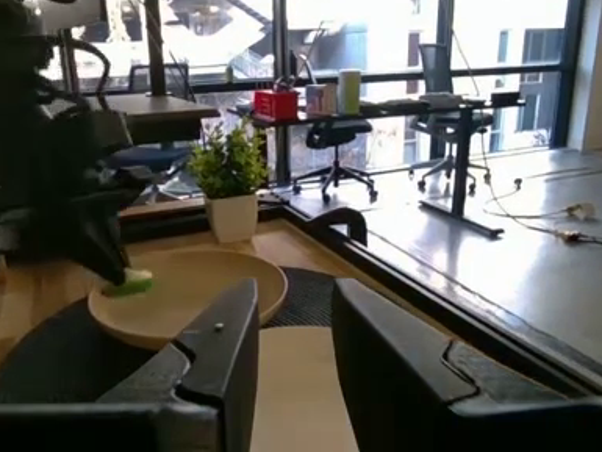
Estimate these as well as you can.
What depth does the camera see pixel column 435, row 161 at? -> 164.5 inches.
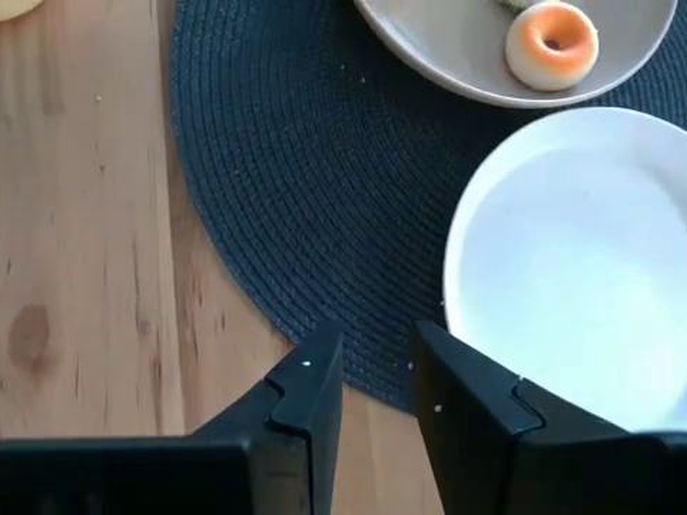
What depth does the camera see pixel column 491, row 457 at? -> 2.5 inches.
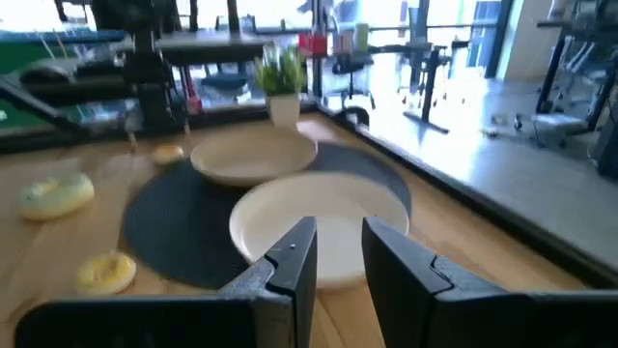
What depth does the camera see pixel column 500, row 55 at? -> 183.7 inches.
